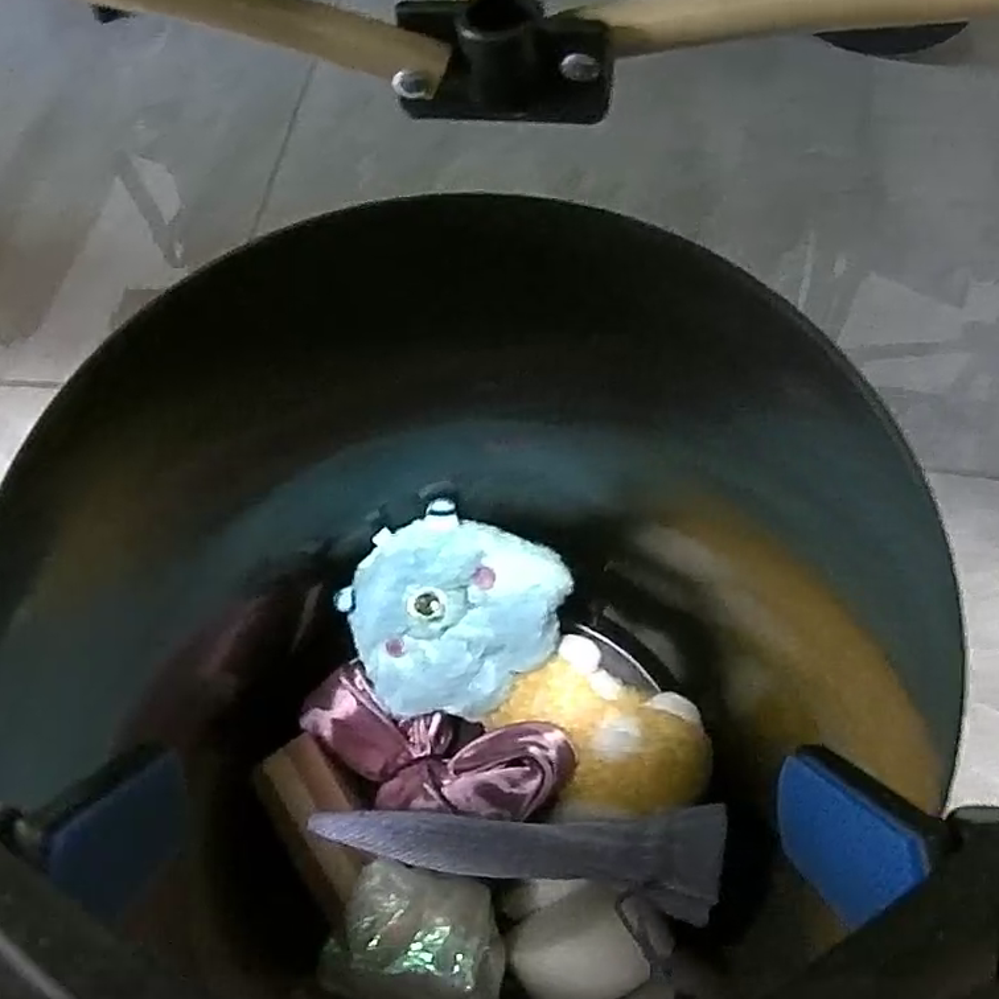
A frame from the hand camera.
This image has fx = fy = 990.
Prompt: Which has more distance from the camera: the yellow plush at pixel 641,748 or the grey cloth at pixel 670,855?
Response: the yellow plush

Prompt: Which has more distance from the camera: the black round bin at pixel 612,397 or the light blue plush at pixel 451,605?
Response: the light blue plush

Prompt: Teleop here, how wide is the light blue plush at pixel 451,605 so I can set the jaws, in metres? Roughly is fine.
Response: 0.09 metres

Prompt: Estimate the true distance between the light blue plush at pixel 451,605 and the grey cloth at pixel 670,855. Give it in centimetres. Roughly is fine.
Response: 13 centimetres

